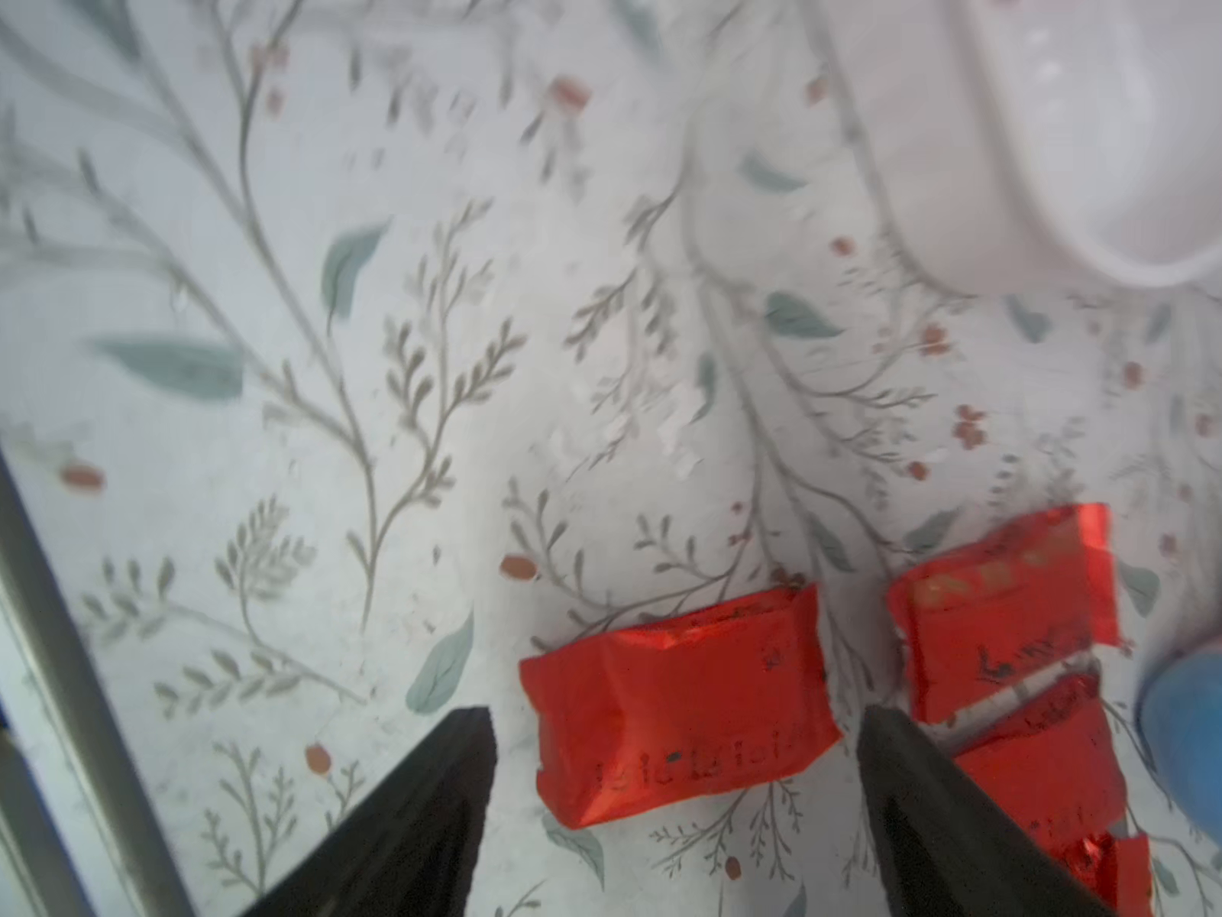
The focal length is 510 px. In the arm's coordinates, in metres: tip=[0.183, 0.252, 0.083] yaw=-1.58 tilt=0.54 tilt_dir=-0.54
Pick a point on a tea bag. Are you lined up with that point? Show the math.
Tea bag: at (661, 682)
Where the gripper would land: (621, 631)
Gap right in the image ≈ 0.012 m
Gap up in the image ≈ -0.015 m
Image right, in the arm's axes = (cos(yaw), sin(yaw)) = (cos(-1.58), sin(-1.58)) = (-0.009, -1.000)
Image up, in the arm's axes = (-sin(yaw), cos(yaw)) = (1.000, -0.009)
Move = gap right × image right + gap up × image up = 0.012 × (-0.009, -1.000) + (-0.015) × (1.000, -0.009) = (-0.015, -0.012) m
New position = tip + move = (0.183, 0.252) + (-0.015, -0.012) = (0.168, 0.240) m
Length of the move = √((-0.015)² + (-0.012)²) = 0.019 m
Lined up (within 0.02 m)? 0.019 < 0.02, so yes
